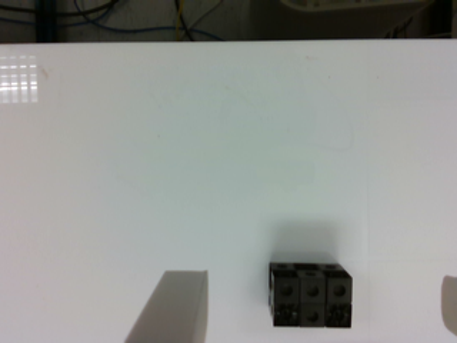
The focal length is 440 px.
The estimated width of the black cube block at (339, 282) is 0.7 inches.
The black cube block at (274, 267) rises 0.8 inches from the table.
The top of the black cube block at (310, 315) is 1.4 inches above the table.
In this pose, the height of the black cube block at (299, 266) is 0.7 inches.
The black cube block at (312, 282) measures 0.7 inches across.
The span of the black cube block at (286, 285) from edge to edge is 0.8 inches.
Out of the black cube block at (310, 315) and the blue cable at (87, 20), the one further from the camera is the blue cable.
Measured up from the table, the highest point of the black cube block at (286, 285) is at 1.4 inches.
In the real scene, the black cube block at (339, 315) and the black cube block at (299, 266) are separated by 1.8 inches, point to point.
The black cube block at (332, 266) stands 0.7 inches high.
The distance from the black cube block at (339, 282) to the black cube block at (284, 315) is 1.8 inches.
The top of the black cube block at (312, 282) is 1.5 inches above the table.
